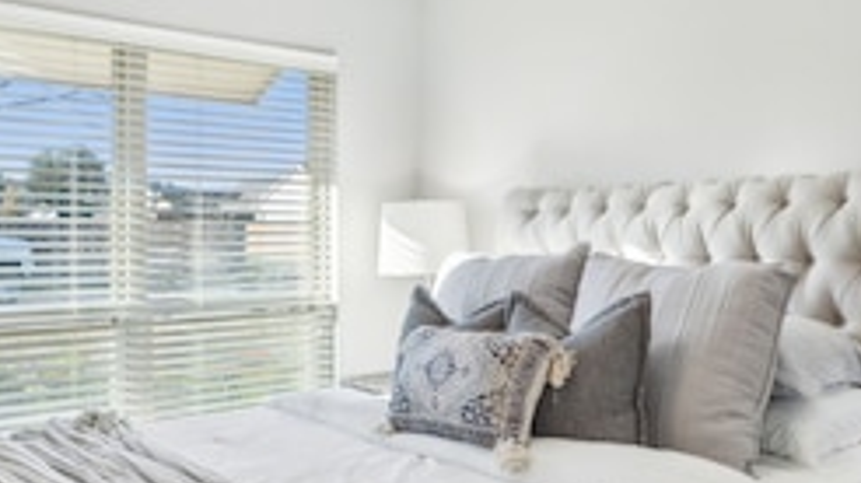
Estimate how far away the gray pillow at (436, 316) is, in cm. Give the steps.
Opposite edges: (403, 314), (512, 306)
Real size ~ 31.1 cm
Apparent size = sqrt((512 - 403)**2 + (314 - 306)**2) = 109 px
Focal length ~ 920 px
Distance from the camera = focal length * real size / apparent size = 920 * 31.1 / 109 = 262.5 cm
